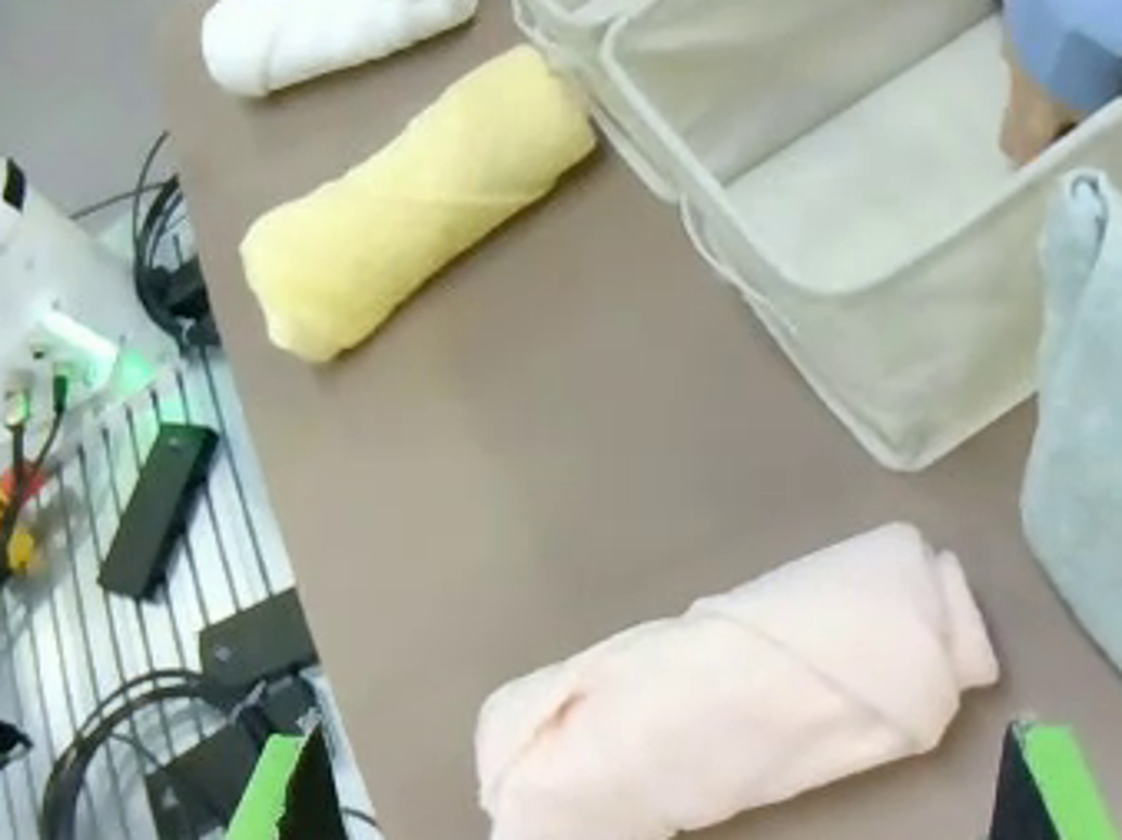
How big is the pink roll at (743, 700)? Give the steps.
True size ≈ 21.1 cm
Edge pixels: (482, 802), (974, 611)
Size in pixels = √((974 - 482)² + (802 - 611)²) = 528 px
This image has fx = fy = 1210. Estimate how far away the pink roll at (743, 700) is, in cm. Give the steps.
Depth = focal length × true size / size in pixels = 1210 × 21.1 / 528 = 48.4 cm
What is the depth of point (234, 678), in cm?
80.7
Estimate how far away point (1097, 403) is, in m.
0.377
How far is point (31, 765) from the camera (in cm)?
87.0
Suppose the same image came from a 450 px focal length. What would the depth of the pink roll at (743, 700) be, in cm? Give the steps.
Depth = focal length × true size / size in pixels = 450 × 21.1 / 528 = 18.0 cm
